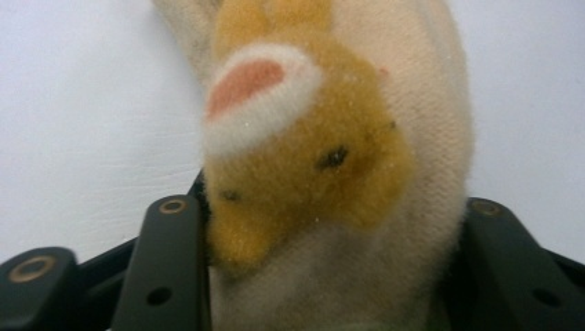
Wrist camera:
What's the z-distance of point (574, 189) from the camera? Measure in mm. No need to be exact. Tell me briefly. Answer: Looks like 114 mm.
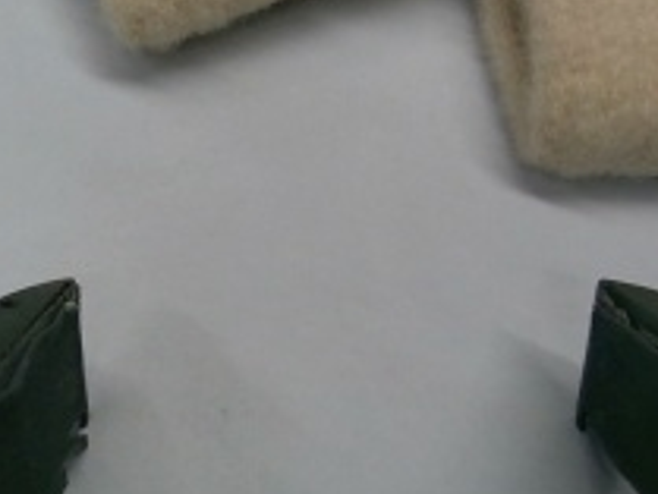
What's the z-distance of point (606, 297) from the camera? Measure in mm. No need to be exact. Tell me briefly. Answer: Looks like 90 mm.
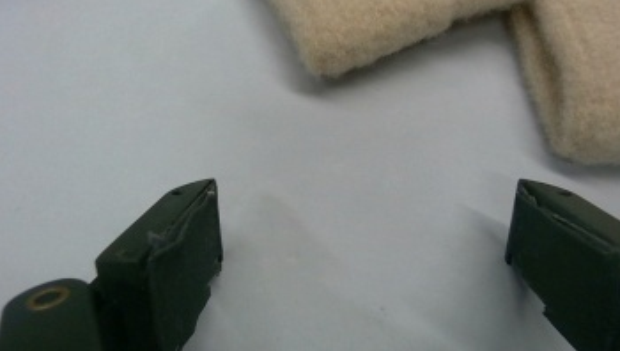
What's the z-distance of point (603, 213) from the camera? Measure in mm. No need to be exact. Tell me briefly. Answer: Looks like 69 mm.
